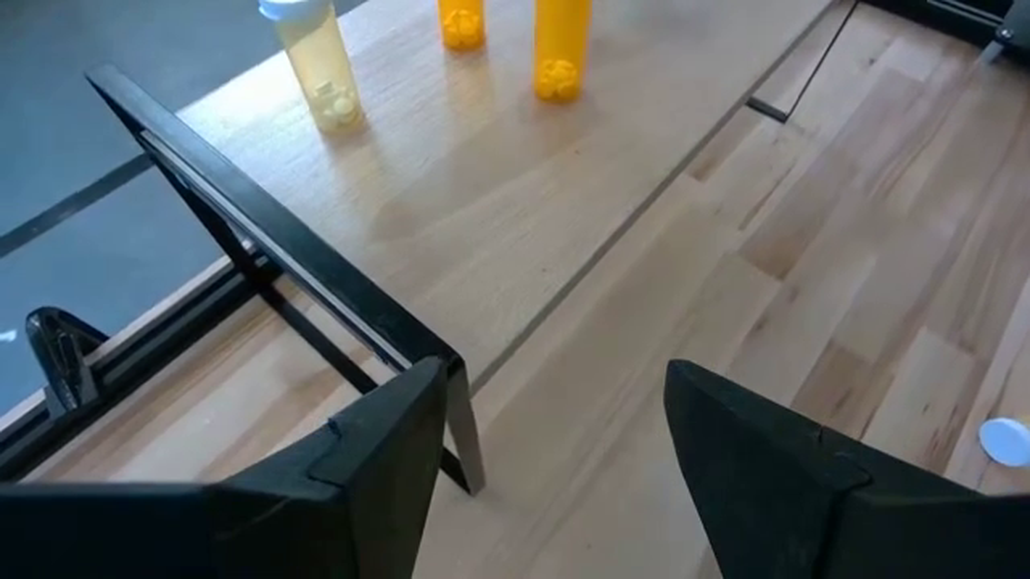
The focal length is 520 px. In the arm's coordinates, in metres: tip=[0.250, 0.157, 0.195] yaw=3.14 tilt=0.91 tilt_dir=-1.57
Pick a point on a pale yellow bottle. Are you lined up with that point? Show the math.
Pale yellow bottle: at (324, 87)
Going straight down, the gripper lands at: (538, 527)
Offset right in the picture: about -0.090 m
Offset up in the picture: about 0.145 m
Picture right, in the arm's axes = (cos(yaw), sin(yaw)) = (cos(3.14), sin(3.14)) = (-1.000, 0.002)
Picture up, in the arm's axes = (-sin(yaw), cos(yaw)) = (-0.002, -1.000)
Move = offset right * picture right + offset up * picture up = -0.090 * (-1.000, 0.002) + 0.145 * (-0.002, -1.000) = (0.090, -0.145) m
New position = tip + move = (0.250, 0.157) + (0.090, -0.145) = (0.340, 0.012) m
Distance to move = sqrt(0.090^2 + (-0.145)^2) = 0.171 m
Lined up (within 0.02 m)? 0.171 >= 0.02, so no
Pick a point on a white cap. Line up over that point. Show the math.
White cap: at (1003, 431)
Going straight down, the gripper lands at: (538, 527)
Offset right in the picture: about 0.276 m
Offset up in the picture: about 0.050 m
Picture right, in the arm's axes = (cos(yaw), sin(yaw)) = (cos(3.14), sin(3.14)) = (-1.000, 0.002)
Picture up, in the arm's axes = (-sin(yaw), cos(yaw)) = (-0.002, -1.000)
Move = offset right * picture right + offset up * picture up = 0.276 * (-1.000, 0.002) + 0.050 * (-0.002, -1.000) = (-0.276, -0.049) m
New position = tip + move = (0.250, 0.157) + (-0.276, -0.049) = (-0.026, 0.108) m
Distance to move = sqrt((-0.276)^2 + (-0.049)^2) = 0.280 m
Lined up to begin with (within 0.02 m)? 0.280 >= 0.02, so no
